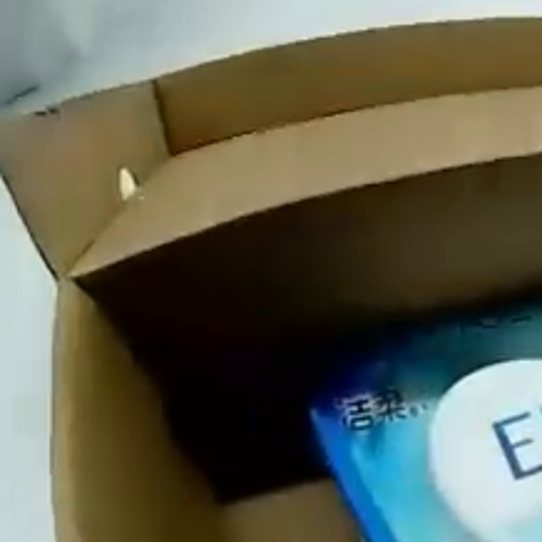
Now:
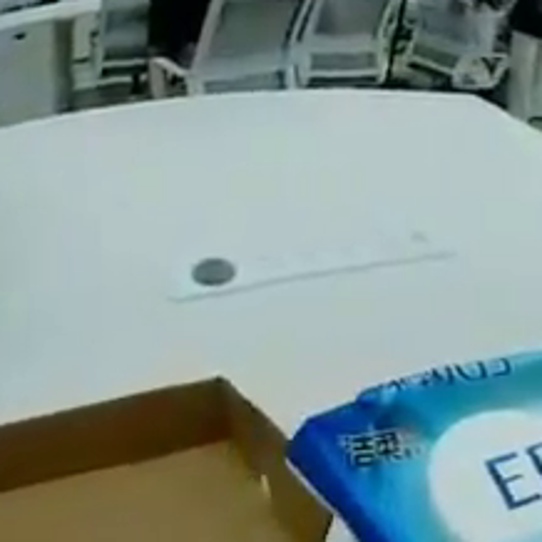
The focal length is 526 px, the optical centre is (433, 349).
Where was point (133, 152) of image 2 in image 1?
out of view
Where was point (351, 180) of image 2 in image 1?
out of view
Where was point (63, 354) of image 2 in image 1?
[442, 18]
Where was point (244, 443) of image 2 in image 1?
out of view
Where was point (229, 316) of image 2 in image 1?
out of view
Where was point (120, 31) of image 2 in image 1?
out of view
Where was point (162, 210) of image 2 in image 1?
out of view
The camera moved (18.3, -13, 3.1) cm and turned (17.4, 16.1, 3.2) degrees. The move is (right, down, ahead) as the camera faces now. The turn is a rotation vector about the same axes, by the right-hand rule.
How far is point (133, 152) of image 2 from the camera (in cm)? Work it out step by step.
Match in image 1: out of view, so can't triangulate
Depth by eye ~ 59.7 cm
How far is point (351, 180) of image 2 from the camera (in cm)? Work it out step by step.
Match in image 1: out of view, so can't triangulate
Depth by eye ~ 62.9 cm
